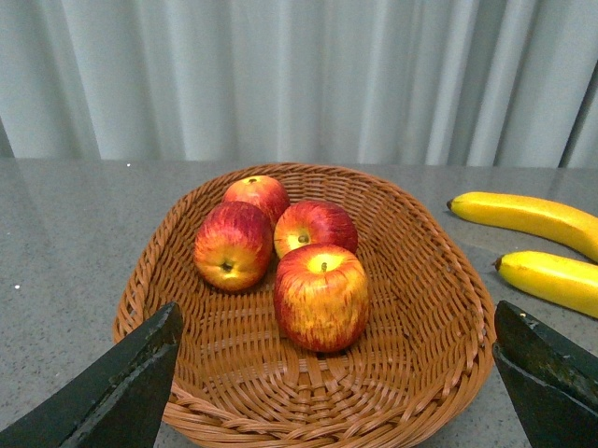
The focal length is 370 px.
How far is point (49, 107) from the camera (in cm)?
62.7
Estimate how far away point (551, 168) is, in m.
0.65
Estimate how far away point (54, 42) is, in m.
0.59
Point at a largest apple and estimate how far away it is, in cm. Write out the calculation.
Pixel: (320, 297)
Opposite edges: (321, 243), (321, 352)
Apparent size = 352 - 243 = 109 px
Physical size: about 7.5 cm
Depth = focal length * physical size / apparent size = 370 * 7.5 / 109 = 25.5 cm
